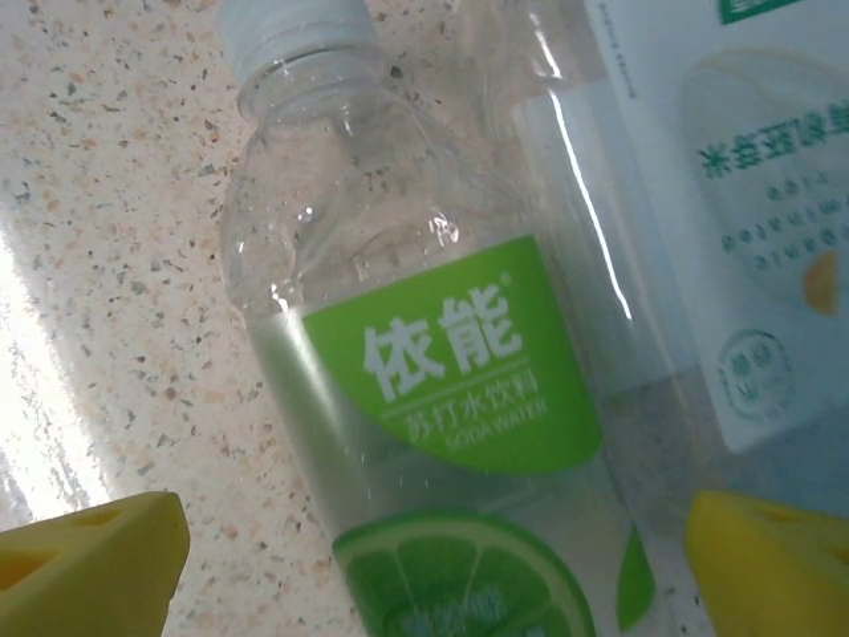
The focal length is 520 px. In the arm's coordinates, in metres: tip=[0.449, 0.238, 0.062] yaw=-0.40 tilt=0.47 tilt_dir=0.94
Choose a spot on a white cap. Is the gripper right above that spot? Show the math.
White cap: at (299, 29)
Where the gripper would land: (434, 516)
Error right in the image ≈ -0.024 m
Error up in the image ≈ 0.090 m
Image right, in the arm's axes = (cos(yaw), sin(yaw)) = (cos(-0.40), sin(-0.40)) = (0.921, -0.389)
Image up, in the arm's axes = (-sin(yaw), cos(yaw)) = (0.389, 0.921)
Move = error right · image right + error up · image up = -0.024 · (0.921, -0.389) + 0.090 · (0.389, 0.921) = (0.013, 0.092) m
Target = tip + move = (0.449, 0.238) + (0.013, 0.092) = (0.462, 0.330) m
Length of the move = √(0.013² + 0.092²) = 0.093 m
Lined up (within 0.02 m)? 0.093 ≥ 0.02, so no
